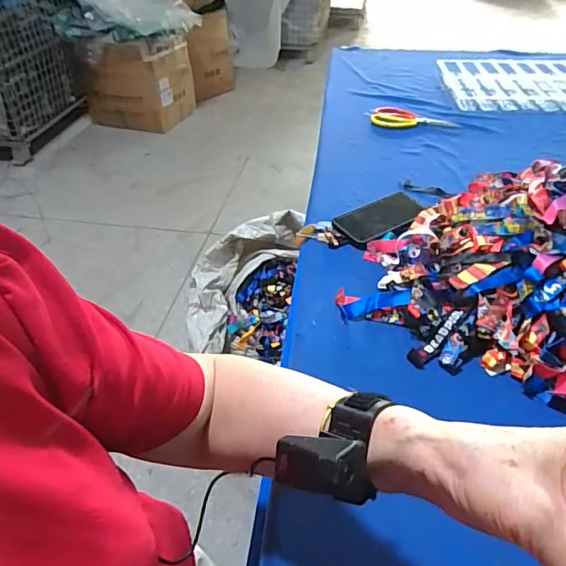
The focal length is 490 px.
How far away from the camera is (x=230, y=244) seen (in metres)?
1.38

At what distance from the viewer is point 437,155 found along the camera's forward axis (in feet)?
3.50

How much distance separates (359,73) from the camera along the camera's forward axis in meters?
1.50

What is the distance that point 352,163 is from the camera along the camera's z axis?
102.0cm

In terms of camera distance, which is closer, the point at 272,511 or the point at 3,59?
the point at 272,511

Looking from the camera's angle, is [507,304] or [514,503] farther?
[507,304]

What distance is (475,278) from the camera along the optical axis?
2.085 feet

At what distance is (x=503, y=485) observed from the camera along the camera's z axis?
0.25 meters

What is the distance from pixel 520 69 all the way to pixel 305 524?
147.4cm

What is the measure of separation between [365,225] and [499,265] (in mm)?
238

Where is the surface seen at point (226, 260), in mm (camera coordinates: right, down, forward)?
(-162, -64, 1399)

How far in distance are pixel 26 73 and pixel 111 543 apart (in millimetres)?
2732

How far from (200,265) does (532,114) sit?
0.96 metres

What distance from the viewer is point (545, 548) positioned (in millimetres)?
231

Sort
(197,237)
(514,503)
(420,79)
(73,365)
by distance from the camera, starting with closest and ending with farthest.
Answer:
(514,503) → (73,365) → (420,79) → (197,237)

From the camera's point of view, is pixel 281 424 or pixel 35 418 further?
pixel 281 424

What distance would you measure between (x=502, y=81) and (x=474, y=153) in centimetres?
47.9

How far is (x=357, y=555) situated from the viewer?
42.3 cm

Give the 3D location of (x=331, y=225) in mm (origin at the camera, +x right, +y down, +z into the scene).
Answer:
(81, -96, 804)

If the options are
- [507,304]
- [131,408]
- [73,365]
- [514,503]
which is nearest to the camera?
[514,503]

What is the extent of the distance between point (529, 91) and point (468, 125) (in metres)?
0.31

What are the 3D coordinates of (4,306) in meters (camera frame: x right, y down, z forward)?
(-0.154, 0.013, 0.268)

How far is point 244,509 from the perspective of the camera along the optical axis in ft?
3.95
